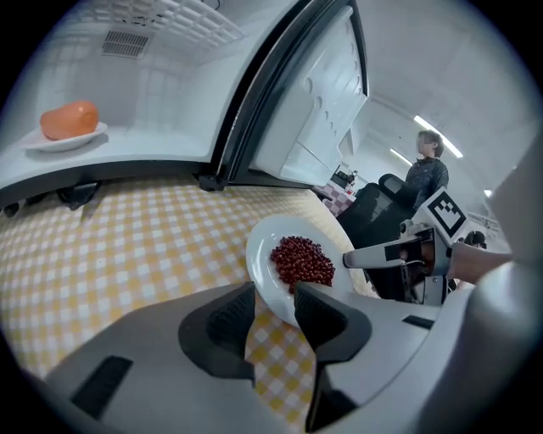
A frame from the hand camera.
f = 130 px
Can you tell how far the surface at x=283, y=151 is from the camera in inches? 6.8
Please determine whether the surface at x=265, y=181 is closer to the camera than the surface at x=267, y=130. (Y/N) N
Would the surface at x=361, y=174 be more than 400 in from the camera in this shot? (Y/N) N
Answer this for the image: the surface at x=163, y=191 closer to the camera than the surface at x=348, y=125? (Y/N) Y
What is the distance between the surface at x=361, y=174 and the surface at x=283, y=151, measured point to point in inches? 234.1
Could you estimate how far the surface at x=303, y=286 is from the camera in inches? 3.8
